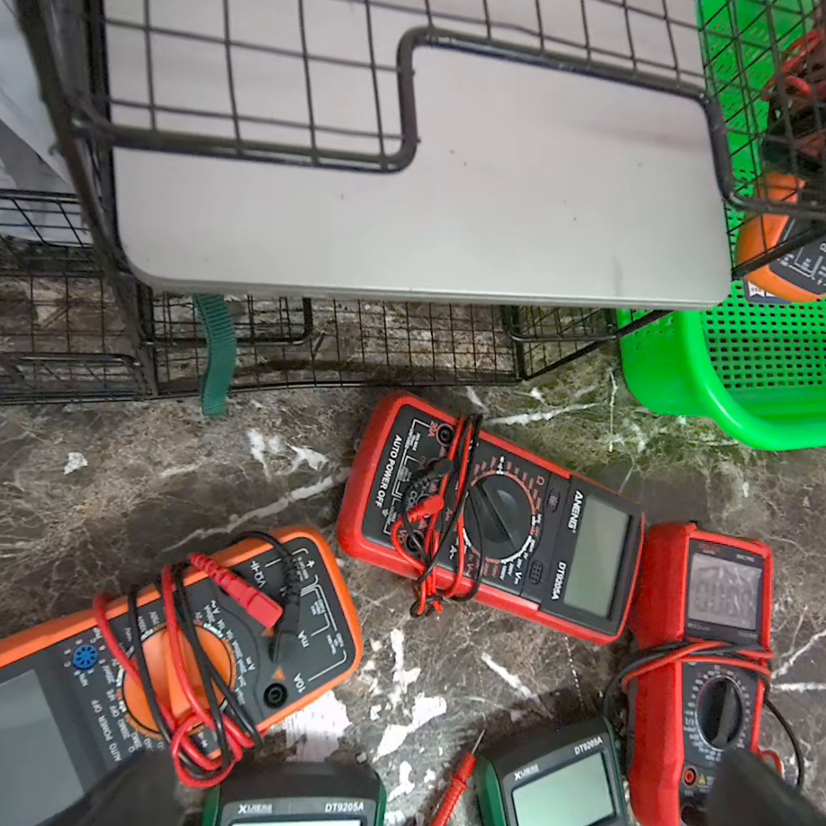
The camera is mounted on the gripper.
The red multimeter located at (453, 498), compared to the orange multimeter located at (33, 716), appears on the right side in the image.
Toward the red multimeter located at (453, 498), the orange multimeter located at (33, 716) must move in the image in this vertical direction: up.
